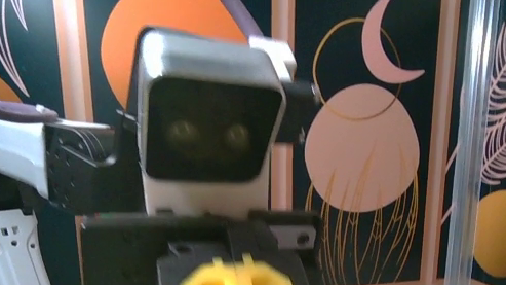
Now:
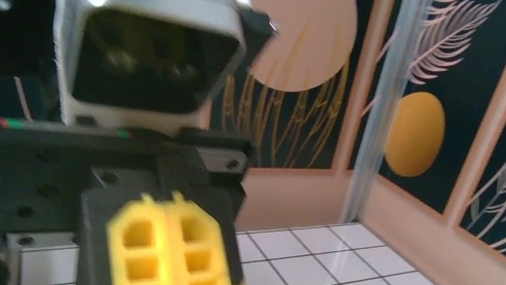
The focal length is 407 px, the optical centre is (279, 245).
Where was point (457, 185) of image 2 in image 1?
out of view
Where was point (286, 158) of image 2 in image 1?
[371, 275]
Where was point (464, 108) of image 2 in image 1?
out of view
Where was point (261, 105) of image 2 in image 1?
[339, 227]
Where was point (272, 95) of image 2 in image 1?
[348, 217]
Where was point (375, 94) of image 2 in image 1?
[451, 201]
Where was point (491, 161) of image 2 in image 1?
out of view
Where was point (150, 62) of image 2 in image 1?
moved
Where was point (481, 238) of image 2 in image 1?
out of view
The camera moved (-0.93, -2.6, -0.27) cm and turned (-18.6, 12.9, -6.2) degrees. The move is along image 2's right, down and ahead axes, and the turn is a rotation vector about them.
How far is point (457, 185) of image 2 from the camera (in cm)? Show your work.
In image 1: out of view, so can't triangulate
Estimated depth ≈ 78.2 cm
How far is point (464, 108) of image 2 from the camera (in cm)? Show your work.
In image 1: out of view, so can't triangulate
Estimated depth ≈ 75.4 cm
